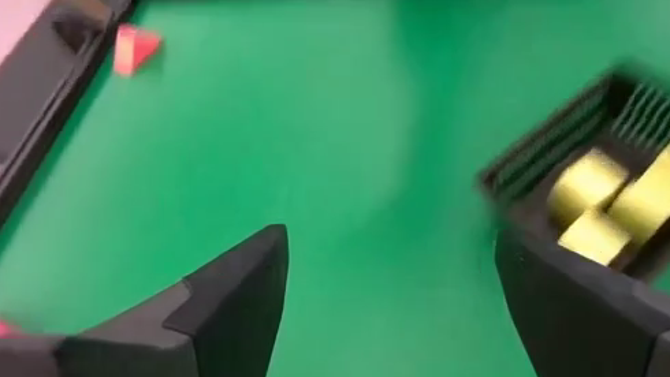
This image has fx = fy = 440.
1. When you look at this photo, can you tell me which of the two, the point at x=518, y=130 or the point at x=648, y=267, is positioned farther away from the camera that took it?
The point at x=518, y=130
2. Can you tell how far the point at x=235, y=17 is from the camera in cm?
51.1 cm
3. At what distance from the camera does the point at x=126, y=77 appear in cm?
49.1 cm
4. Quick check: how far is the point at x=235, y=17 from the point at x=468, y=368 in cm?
43.8 cm
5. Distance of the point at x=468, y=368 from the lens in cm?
27.4 cm
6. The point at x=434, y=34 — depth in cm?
43.2 cm
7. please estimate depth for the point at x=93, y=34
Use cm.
52.2 cm
